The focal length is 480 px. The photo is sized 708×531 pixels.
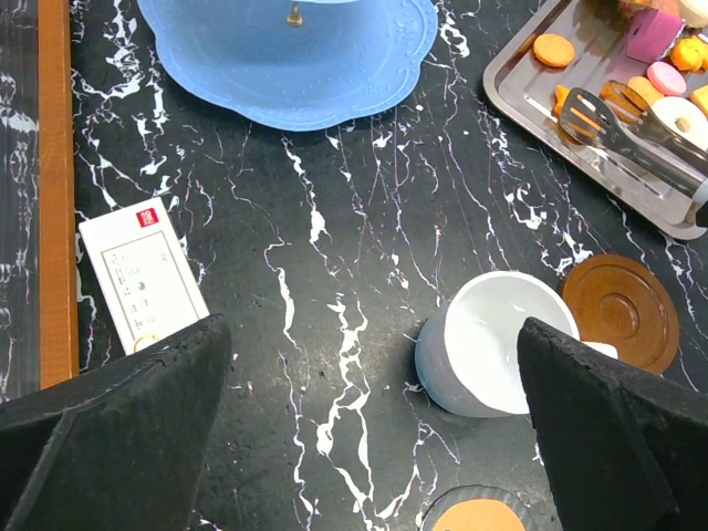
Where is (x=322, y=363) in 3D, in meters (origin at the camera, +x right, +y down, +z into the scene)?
(-0.022, 0.072, 0.351)

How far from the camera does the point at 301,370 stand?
0.347m

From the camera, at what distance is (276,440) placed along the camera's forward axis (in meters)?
0.329

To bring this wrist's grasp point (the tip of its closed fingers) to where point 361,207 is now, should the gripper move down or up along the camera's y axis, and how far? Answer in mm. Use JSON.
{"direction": "up", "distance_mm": 67}

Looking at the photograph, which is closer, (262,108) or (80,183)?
(80,183)

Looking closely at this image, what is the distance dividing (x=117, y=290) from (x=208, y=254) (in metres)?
0.071

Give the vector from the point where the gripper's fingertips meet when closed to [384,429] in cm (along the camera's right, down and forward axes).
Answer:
(1.6, 9.8, 19.1)

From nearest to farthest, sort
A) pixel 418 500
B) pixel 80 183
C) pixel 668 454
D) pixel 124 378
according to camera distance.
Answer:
pixel 668 454
pixel 124 378
pixel 418 500
pixel 80 183

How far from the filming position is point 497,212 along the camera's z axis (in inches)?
16.32

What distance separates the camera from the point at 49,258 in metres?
0.327

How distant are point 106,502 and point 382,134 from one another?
1.255ft

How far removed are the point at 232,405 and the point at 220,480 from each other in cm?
4.8

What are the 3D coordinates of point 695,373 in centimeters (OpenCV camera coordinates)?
(29.2, 9.2, 38.8)

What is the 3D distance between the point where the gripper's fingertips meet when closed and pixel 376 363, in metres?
0.214

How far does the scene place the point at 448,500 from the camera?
0.327m

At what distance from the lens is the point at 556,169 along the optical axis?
440mm

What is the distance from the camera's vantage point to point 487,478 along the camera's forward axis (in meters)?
0.338

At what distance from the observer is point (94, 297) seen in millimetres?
344

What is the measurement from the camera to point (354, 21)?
45.8cm

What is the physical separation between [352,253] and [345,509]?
18.5cm

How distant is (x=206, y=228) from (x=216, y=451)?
16.3 cm

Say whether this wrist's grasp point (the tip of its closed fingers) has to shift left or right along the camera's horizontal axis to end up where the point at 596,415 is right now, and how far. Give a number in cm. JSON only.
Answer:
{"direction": "right", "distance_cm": 4.4}

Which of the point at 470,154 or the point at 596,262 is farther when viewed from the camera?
the point at 470,154

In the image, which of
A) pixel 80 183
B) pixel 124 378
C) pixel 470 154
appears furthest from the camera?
pixel 470 154

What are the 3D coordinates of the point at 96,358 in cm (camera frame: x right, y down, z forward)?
(-17.3, 6.3, 33.1)

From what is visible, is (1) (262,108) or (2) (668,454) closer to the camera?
(2) (668,454)

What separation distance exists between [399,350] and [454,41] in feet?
1.043
